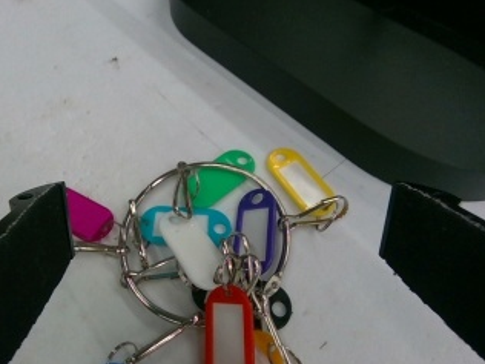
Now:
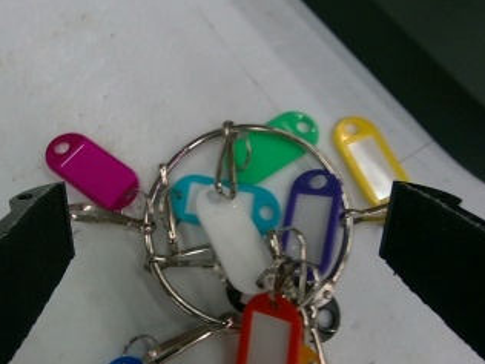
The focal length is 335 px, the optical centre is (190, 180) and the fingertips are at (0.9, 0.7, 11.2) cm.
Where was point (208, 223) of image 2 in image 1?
[171, 239]
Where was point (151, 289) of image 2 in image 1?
[128, 303]
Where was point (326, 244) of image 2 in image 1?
[267, 245]
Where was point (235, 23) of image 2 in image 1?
[182, 93]
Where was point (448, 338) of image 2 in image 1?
[386, 312]
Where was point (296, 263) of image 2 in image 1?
[243, 258]
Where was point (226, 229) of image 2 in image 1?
[186, 242]
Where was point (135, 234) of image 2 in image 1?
[113, 259]
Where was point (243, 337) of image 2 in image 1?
[208, 327]
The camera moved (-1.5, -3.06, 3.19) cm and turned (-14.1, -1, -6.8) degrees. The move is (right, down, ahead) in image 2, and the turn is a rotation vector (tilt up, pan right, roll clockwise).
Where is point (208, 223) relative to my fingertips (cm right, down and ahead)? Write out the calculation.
Match in image 1: (171, 239)
Lens distortion: small
With the camera's turn undone = (171, 239) rotated by (14.1, 1, 6.8) degrees = (175, 154)
Shift in y = 154 - 223 = -69 px
Pixels from centre = 154 - 180 = -26 px
Depth = (focal length * move down - pixels from centre * move ahead) / shift = (335 * (-3.06) - (-26) * 3.19) / (-69) = (-1025.1 - (-82.94)) / (-69) = -942.16 / (-69) = 13.7 cm
Right of the camera = (x - centre x) * depth / focal length = (208 - 190) * 13.7 / 335 = 0.7 cm
Down from the camera = (y - centre y) * depth / focal length = (223 - 180) * 13.7 / 335 = 1.8 cm
From the fingertips = (right, down, depth) - fingertips = (0.7, 1.8, 13.7) - (0.9, 0.7, 11.2) = (-0.2, 1.1, 2.5) cm
Between the fingers? no
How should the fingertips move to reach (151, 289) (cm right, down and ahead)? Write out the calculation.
Match in image 1: (128, 303)
Lens distortion: small
With the camera's turn undone = (128, 303) rotated by (14.1, 1, 6.8) degrees = (129, 208)
Shift in y = 208 - 289 = -81 px
Pixels from centre = 208 - 180 = 28 px
Depth = (focal length * move down - pixels from centre * move ahead) / shift = (335 * (-3.06) - 28 * 3.19) / (-81) = (-1025.1 - 89.32) / (-81) = -1114.42 / (-81) = 13.8 cm
Right of the camera = (x - centre x) * depth / focal length = (151 - 190) * 13.8 / 335 = -1.6 cm
Down from the camera = (y - centre y) * depth / focal length = (289 - 180) * 13.8 / 335 = 4.5 cm
From the fingertips = (right, down, depth) - fingertips = (-1.6, 4.5, 13.8) - (0.9, 0.7, 11.2) = (-2.5, 3.8, 2.6) cm
Between the fingers? no
